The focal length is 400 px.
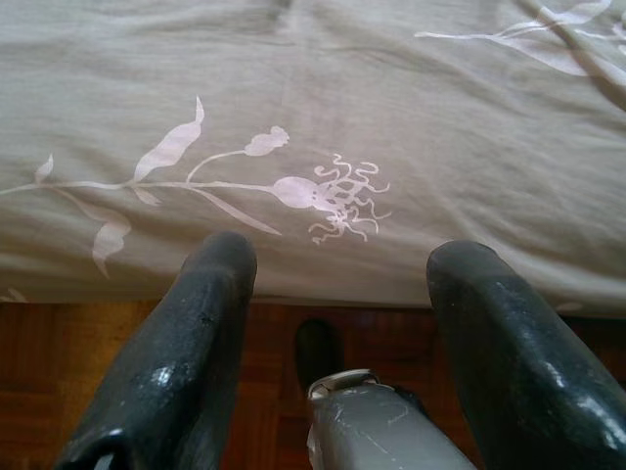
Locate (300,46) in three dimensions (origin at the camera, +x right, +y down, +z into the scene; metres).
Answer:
(-0.008, -0.124, 0.258)

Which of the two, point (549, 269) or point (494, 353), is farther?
point (549, 269)

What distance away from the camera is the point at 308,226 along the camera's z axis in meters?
0.25

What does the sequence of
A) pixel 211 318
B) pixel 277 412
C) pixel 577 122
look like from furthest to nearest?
1. pixel 277 412
2. pixel 577 122
3. pixel 211 318

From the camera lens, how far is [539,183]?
241mm

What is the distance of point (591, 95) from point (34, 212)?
366 millimetres

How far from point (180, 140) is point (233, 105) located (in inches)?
1.61

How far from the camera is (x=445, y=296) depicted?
92mm

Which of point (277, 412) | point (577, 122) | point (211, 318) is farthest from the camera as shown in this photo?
point (277, 412)

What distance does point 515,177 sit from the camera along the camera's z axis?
0.793ft

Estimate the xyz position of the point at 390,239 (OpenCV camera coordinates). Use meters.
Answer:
(0.049, 0.003, 0.245)

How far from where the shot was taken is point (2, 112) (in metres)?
0.26

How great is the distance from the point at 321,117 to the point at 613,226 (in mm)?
194

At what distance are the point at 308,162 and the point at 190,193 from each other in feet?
0.25

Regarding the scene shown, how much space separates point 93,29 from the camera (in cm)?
26.3

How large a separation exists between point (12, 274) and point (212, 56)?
208 mm

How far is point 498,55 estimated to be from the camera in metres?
0.25

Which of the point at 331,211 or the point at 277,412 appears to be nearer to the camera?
the point at 331,211

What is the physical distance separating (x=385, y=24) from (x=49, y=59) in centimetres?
22.6

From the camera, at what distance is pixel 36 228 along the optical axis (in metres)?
0.26

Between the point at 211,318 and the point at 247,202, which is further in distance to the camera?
the point at 247,202

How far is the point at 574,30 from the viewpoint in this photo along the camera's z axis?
25.1 centimetres

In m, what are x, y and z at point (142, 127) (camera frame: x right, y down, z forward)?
(-0.110, -0.069, 0.253)
